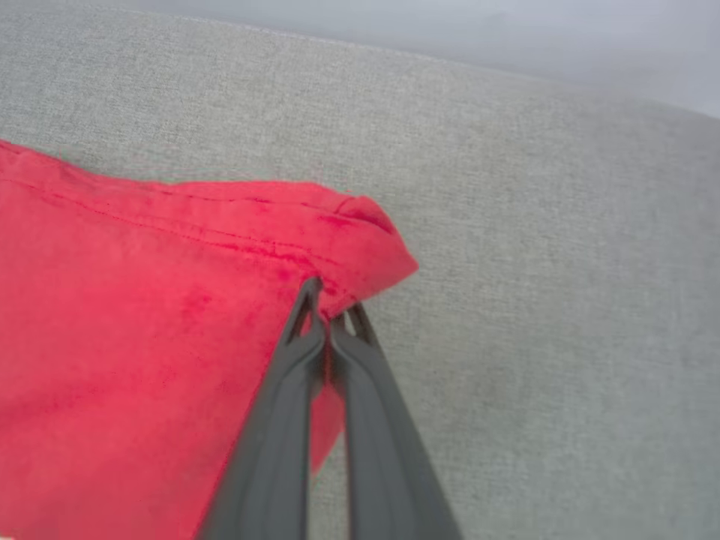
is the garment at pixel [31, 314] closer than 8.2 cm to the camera Nope.
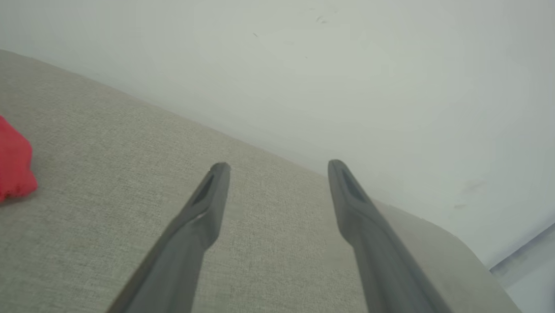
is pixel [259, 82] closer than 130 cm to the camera Yep.
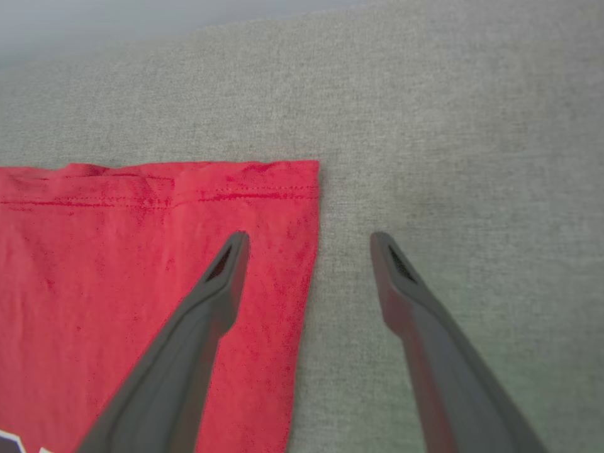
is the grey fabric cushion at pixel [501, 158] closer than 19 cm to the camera Yep.
